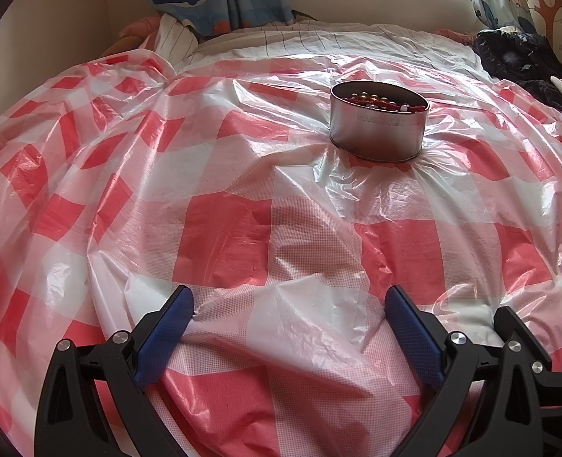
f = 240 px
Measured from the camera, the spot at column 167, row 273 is 118 mm away.
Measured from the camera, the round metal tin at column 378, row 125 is 166 mm away.
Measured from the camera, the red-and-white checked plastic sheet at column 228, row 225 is 134 mm away.
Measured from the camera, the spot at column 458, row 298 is 101 mm away.
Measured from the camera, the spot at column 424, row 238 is 127 mm away.
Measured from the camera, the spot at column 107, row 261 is 109 mm away.
